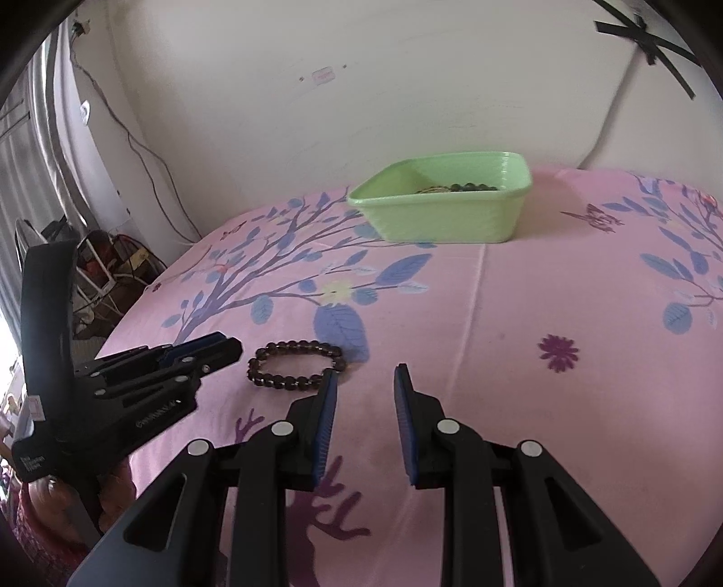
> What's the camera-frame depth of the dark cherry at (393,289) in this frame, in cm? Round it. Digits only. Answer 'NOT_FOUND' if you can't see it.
NOT_FOUND
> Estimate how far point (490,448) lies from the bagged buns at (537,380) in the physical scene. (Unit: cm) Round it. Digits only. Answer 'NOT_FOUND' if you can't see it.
NOT_FOUND
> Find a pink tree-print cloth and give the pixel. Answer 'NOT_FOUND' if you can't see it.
(542,406)
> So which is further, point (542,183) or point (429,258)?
point (542,183)
